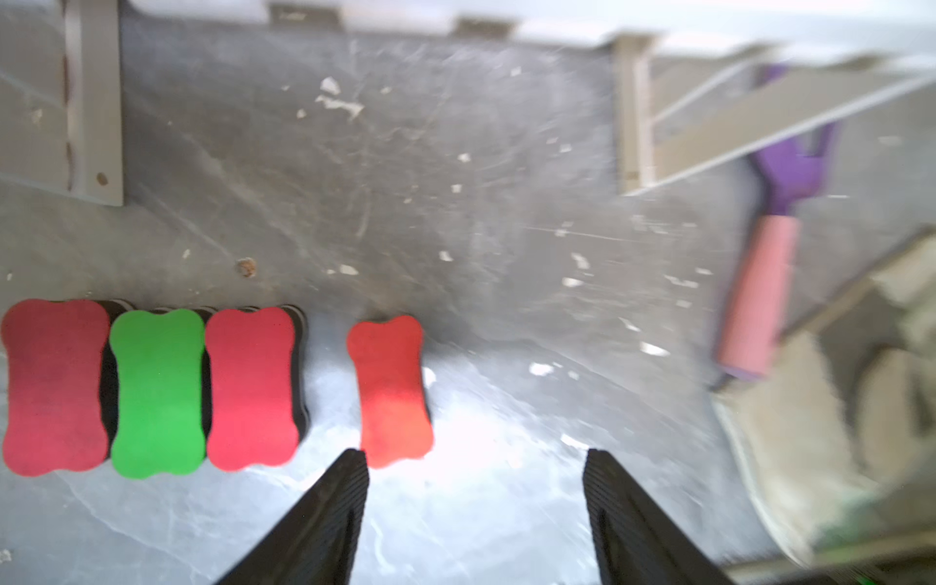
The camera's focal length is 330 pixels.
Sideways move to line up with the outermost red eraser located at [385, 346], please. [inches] 1.7 in to the left.
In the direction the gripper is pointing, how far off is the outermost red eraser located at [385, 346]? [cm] About 7.3 cm.
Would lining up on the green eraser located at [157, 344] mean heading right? Nope.
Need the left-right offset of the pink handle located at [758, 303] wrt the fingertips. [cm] 18.7 cm to the right.
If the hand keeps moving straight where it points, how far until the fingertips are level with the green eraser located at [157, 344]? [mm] About 61 mm.
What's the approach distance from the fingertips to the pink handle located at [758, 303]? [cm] About 12.0 cm.
